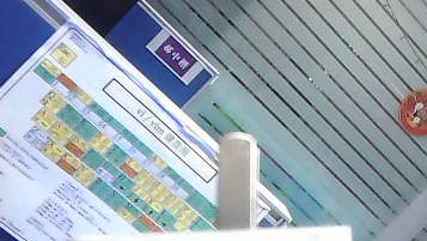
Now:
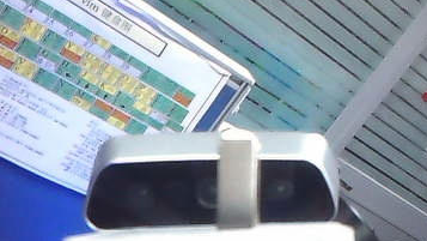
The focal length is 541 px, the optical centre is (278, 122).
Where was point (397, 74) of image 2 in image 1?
[421, 224]
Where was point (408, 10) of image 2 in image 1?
out of view
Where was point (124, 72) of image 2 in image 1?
[173, 192]
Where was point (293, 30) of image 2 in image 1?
[324, 164]
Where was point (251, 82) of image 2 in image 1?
[288, 219]
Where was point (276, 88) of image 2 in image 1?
[299, 218]
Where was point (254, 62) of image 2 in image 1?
[280, 189]
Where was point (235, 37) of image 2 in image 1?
[267, 163]
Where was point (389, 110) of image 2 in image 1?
out of view
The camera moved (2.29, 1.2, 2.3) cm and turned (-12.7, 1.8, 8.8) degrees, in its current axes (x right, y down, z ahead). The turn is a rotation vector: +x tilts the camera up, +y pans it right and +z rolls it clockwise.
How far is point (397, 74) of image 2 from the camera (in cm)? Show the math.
Same point in image 1: (421, 224)
Lens distortion: small
Corrected for the turn = (421, 224) rotated by (12.7, -1.8, -8.8) degrees = (406, 82)
Shift in x = 406 − 397 = 9 px, too small to triangulate
Depth ≈ 122.8 cm
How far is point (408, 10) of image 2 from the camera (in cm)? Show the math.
Same point in image 1: out of view, so can't triangulate
Depth ≈ 117.1 cm
